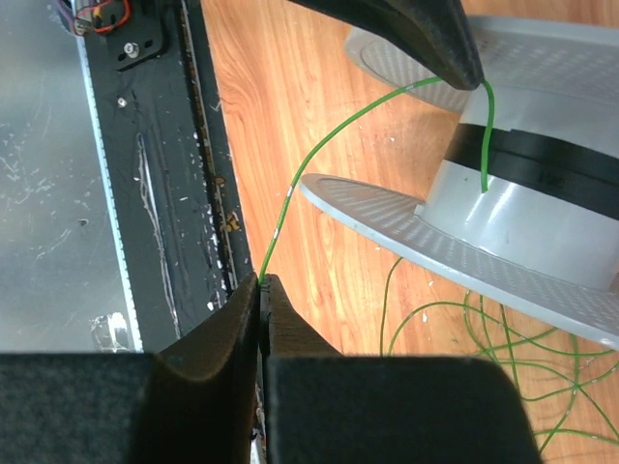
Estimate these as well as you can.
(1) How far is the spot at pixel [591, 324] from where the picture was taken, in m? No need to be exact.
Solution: 0.10 metres
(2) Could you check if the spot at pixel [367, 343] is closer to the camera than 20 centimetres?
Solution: no
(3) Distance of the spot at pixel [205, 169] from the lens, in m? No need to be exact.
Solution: 0.38 metres
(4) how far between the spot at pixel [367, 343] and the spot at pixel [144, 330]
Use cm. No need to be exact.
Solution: 23 centimetres
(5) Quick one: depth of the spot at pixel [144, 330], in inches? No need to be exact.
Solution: 17 inches
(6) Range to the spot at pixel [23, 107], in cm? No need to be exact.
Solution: 47 centimetres
